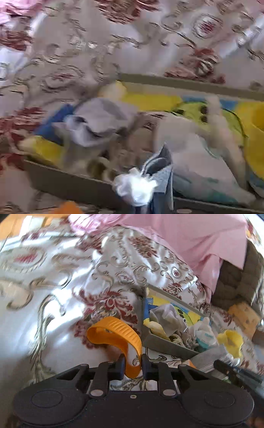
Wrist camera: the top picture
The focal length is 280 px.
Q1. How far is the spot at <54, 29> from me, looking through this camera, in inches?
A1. 21.2 in.

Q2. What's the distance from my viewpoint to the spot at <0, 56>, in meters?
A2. 0.432 m.

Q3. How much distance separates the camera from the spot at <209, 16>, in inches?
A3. 22.1 in.

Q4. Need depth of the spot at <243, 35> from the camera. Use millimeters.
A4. 497 mm.

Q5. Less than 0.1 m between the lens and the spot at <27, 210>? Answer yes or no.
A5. No.

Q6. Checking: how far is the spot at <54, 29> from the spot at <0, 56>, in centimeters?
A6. 14.2 cm.

